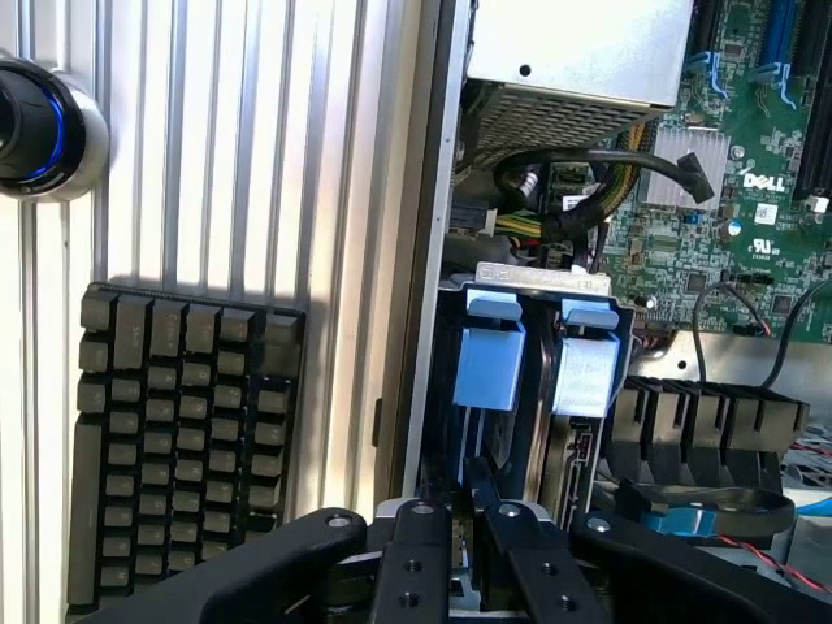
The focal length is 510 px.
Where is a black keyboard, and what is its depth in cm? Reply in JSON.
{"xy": [189, 384], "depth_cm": 27.9}
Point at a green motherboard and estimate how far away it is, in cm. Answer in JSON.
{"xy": [763, 241], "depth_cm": 30.2}
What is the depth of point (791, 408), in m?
0.242
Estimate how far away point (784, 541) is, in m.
0.244
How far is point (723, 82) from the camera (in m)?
0.285
